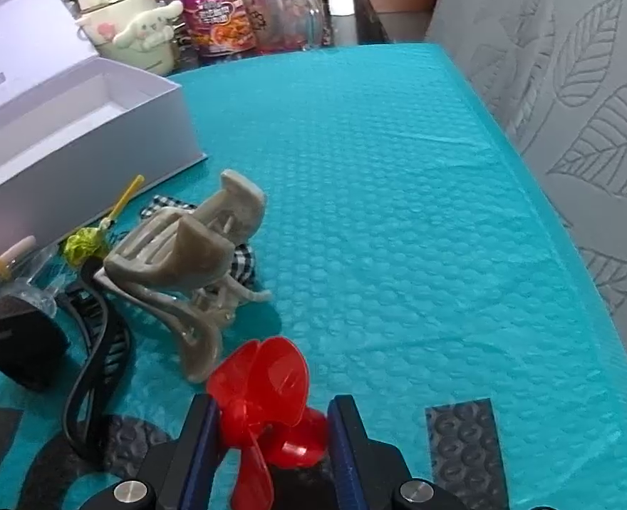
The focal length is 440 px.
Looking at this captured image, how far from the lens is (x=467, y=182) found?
0.23 m

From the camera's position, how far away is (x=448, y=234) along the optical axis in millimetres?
206

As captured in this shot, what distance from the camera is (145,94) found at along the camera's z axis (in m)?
0.33

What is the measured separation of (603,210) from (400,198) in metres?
0.20

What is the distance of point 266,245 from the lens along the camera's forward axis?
0.726 ft

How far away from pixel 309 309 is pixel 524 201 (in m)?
0.13

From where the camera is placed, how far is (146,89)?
0.32 metres

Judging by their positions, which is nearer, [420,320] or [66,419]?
[66,419]

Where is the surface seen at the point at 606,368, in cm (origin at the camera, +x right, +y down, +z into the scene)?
(11.3, 4.0, 13.7)

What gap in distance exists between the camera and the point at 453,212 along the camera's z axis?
8.47 inches

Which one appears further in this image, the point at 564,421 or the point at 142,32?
the point at 142,32

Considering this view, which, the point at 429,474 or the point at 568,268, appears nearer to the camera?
the point at 429,474

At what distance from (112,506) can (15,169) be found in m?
0.41

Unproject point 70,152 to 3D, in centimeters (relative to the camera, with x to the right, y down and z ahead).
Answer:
(-14.6, -6.6, 23.3)

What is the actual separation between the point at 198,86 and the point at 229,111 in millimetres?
77

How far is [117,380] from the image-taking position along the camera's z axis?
0.551ft

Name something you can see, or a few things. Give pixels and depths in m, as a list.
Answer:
- red propeller (266, 411): 0.101 m

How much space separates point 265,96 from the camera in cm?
35.0
